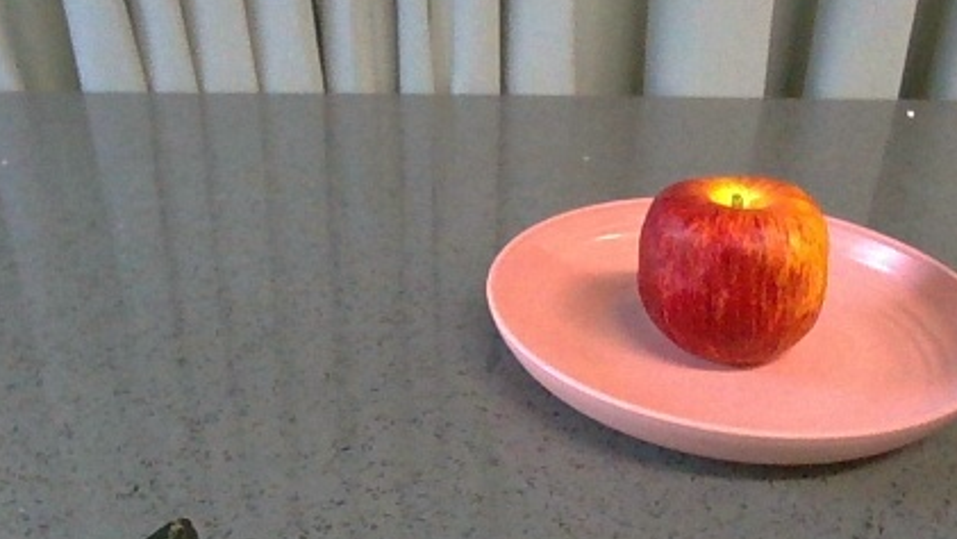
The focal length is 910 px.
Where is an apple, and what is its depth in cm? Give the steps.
Position in the image: (730, 246)
Edge pixels: (733, 176), (733, 365)
Apparent size = 365 - 176 = 189 px
Real size ≈ 7.1 cm
Depth = focal length × real size / apparent size = 910 × 7.1 / 189 = 34.2 cm
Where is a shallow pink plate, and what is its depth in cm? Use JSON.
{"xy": [903, 349], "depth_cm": 35.4}
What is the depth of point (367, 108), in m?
0.68
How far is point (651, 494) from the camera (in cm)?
29.1
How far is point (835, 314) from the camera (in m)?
0.38
